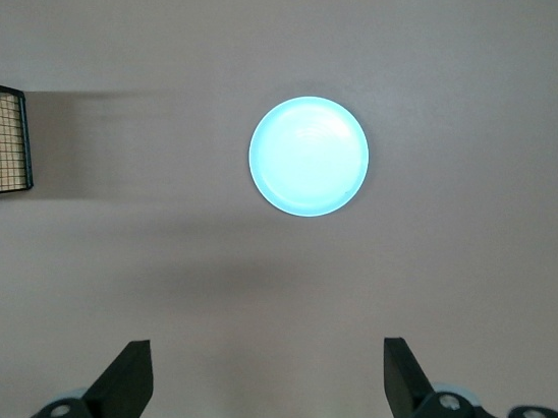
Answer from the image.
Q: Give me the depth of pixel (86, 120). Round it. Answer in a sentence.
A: Seen from the camera, pixel (86, 120) lies at a depth of 64 centimetres.
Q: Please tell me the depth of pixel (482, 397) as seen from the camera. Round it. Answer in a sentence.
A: The z-distance from the camera to pixel (482, 397) is 67 centimetres.
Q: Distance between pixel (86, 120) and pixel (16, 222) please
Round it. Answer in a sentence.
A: Pixel (86, 120) and pixel (16, 222) are 21 centimetres apart.
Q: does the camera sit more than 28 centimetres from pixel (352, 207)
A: Yes
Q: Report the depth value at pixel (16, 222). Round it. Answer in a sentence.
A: The distance between the camera and pixel (16, 222) comes out to 68 centimetres.
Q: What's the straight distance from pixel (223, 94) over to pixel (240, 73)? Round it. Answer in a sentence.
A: The real-world distance between pixel (223, 94) and pixel (240, 73) is approximately 4 centimetres.
